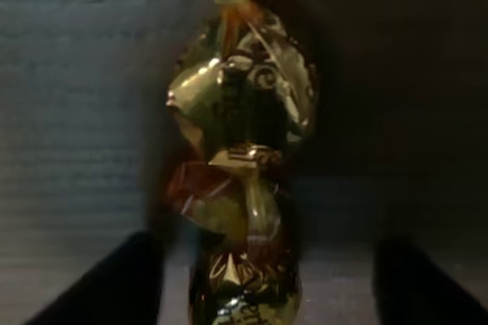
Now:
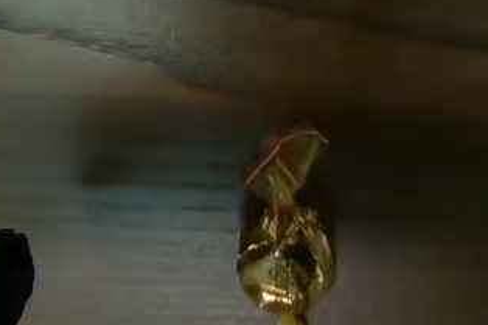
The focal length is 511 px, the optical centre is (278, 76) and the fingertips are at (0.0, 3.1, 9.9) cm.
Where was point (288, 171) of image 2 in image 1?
out of view
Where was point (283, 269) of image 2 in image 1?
[234, 104]
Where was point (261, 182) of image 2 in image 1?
out of view
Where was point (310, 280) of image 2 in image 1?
[280, 123]
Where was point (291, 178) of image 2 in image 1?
out of view
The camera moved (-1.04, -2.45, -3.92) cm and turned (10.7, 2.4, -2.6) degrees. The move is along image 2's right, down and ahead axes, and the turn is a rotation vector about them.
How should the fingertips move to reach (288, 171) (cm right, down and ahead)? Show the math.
Match in image 1: out of view, so can't triangulate
Estimated depth ≈ 10.9 cm
Right of the camera = (x − centre x) × depth / focal length = (288 − 278) × 10.9 / 511 = 0.2 cm
Down from the camera = (y − centre y) × depth / focal length = (171 − 76) × 10.9 / 511 = 2.0 cm
Offset = (right, down, depth) − fingertips = (0.2, 2.0, 10.9) − (0.0, 3.1, 9.9) = (0.2, -1.1, 1.0) cm
Between the fingers? maybe
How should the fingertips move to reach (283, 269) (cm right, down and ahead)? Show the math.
Match in image 1: (234, 104)
Lens distortion: small
With the camera's turn undone = (234, 104) rotated by (-10.7, -2.4, 2.6) degrees = (207, 200)
Parallax in x = 207 − 283 = -76 px
Pixels from centre = 207 − 278 = -71 px
Depth = (focal length × move right − pixels from centre × move ahead) / parallax = (511 × (-1.04) − (-71) × (-3.92)) / (-76) = (-531.44 − 278.32) / (-76) = -809.76 / (-76) = 10.7 cm
Right of the camera = (x − centre x) × depth / focal length = (283 − 278) × 10.7 / 511 = 0.1 cm
Down from the camera = (y − centre y) × depth / focal length = (269 − 76) × 10.7 / 511 = 4.0 cm
Offset = (right, down, depth) − fingertips = (0.1, 4.0, 10.7) − (0.0, 3.1, 9.9) = (0.1, 0.9, 0.8) cm
Between the fingers? maybe
